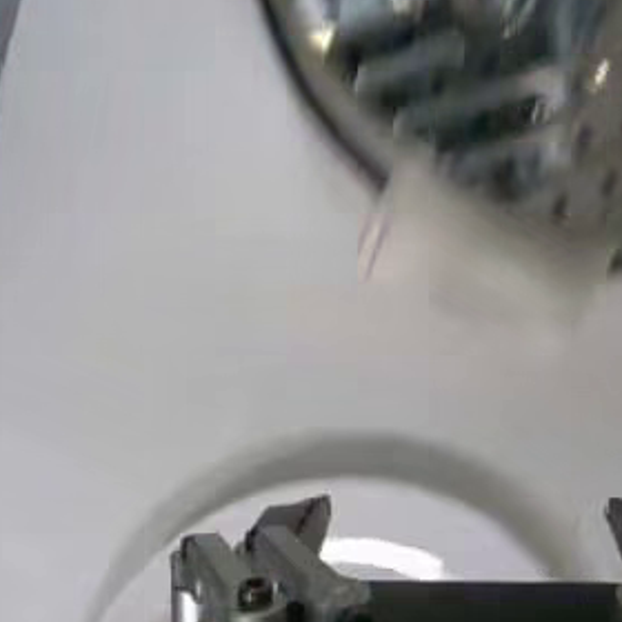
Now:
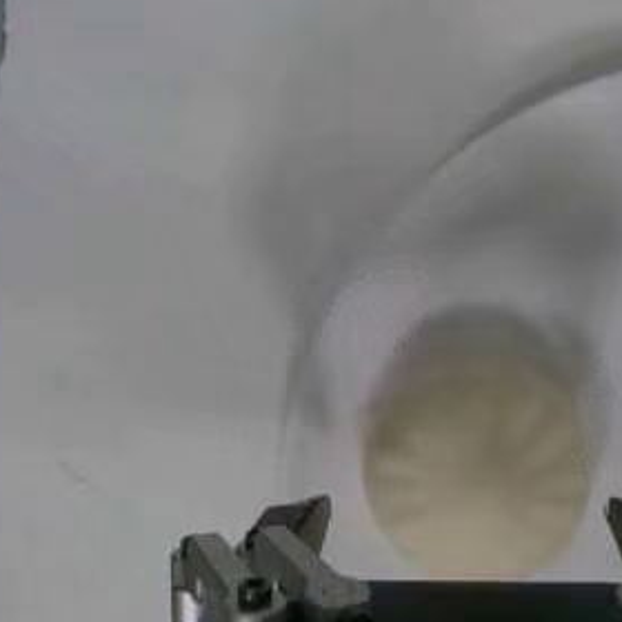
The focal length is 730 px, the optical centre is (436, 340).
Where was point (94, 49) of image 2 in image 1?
out of view
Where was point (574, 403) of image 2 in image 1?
out of view
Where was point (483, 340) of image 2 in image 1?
hidden
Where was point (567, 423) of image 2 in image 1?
out of view
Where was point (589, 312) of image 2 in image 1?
hidden
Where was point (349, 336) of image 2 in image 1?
[135, 590]
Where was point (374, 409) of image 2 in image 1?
out of view
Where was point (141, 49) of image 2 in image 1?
[15, 398]
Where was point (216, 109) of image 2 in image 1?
[62, 439]
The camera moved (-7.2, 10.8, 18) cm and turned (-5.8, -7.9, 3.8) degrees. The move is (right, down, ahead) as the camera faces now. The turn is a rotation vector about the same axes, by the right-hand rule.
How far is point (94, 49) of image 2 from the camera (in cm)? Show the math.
Match in image 1: out of view, so can't triangulate
Depth: about 26.2 cm
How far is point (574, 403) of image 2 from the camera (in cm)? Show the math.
Match in image 1: out of view, so can't triangulate
Depth: about 27.0 cm
